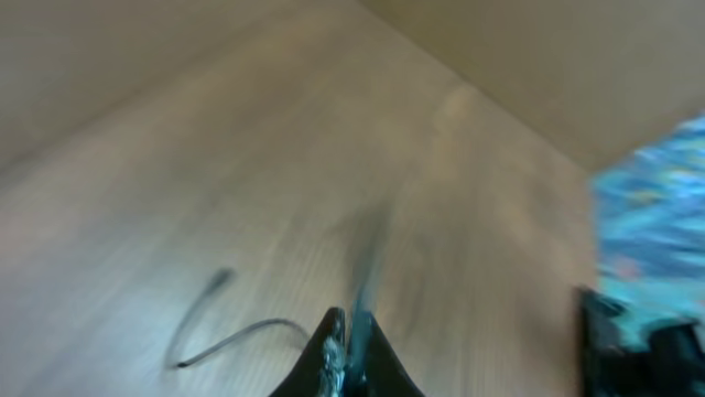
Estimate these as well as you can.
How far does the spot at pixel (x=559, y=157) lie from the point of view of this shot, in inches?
34.9 in.
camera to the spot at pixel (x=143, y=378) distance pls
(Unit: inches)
12.4 in.
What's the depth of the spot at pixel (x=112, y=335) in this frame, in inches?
12.7 in.
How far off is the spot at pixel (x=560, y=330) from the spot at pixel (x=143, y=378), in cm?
58.2 cm.
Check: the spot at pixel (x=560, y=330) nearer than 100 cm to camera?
Yep.
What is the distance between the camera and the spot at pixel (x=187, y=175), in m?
0.434 m.
